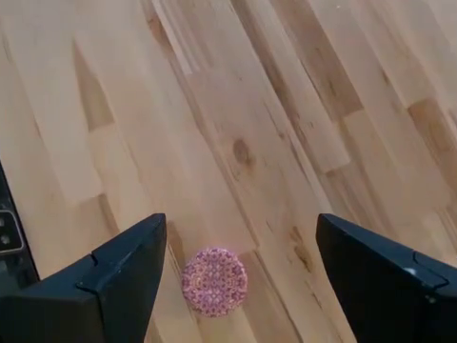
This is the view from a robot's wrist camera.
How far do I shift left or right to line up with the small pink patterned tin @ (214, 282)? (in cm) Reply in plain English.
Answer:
Laterally, the small pink patterned tin @ (214, 282) lies away from the gripper tips by 1.4 cm to the left.
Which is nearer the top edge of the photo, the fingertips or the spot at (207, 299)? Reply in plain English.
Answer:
The fingertips are closer to the top edge than the spot at (207, 299).
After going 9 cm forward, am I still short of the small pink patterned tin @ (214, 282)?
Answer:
Yes.
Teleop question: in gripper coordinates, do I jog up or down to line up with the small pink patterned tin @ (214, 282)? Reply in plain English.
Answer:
In the tool frame, the vertical direction toward the small pink patterned tin @ (214, 282) is down.
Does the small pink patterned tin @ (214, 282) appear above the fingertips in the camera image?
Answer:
No.
